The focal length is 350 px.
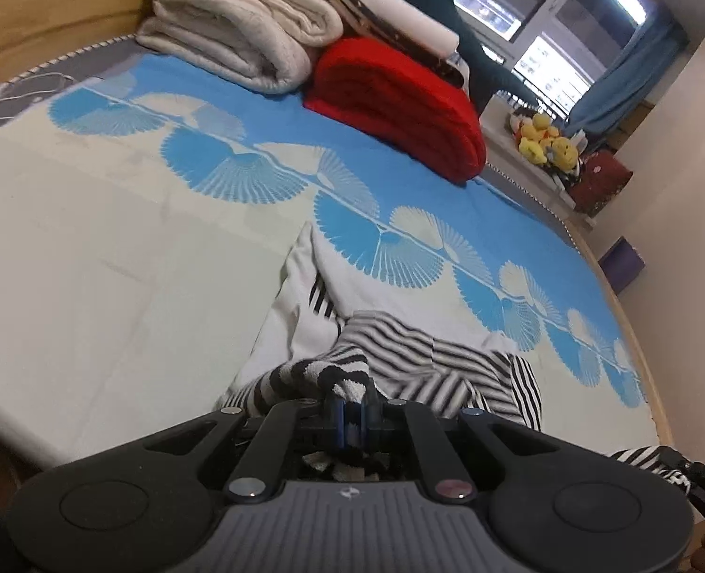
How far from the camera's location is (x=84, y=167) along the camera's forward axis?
387mm

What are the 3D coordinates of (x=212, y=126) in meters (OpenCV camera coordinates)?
(-0.272, -0.313, 0.598)

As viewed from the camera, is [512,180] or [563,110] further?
[563,110]

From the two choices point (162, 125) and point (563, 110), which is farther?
point (563, 110)

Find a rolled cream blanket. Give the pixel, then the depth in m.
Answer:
[239,37], 0.724 m

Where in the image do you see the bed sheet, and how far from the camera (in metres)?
(102, 249), 0.336 metres

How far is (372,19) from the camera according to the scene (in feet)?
2.554

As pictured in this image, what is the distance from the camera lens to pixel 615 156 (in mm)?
1484

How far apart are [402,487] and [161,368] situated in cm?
31.0

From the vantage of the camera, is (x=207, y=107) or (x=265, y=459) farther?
(x=207, y=107)

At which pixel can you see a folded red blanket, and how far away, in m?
[399, 107], 0.865 m

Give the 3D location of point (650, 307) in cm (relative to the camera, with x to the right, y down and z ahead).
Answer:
(143.8, 8.3, 124.9)

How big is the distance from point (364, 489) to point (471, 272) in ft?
2.331

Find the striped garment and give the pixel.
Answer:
(423, 362)

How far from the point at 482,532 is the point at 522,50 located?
256.2cm

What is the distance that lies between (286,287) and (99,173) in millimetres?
331

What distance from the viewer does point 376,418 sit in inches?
4.11

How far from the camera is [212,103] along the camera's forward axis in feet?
2.161

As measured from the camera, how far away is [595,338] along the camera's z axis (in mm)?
890

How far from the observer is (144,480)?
0.175 feet

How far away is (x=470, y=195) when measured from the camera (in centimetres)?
104.9
